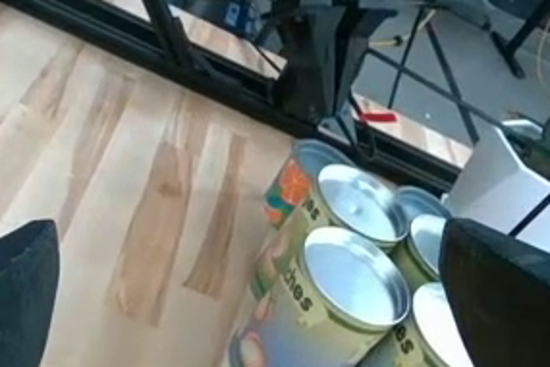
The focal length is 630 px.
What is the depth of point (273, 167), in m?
0.649
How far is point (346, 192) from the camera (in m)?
0.405
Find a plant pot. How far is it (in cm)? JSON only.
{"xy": [500, 190], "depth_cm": 59.1}
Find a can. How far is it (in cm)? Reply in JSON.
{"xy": [336, 302], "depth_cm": 33.0}
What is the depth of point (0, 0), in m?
0.674
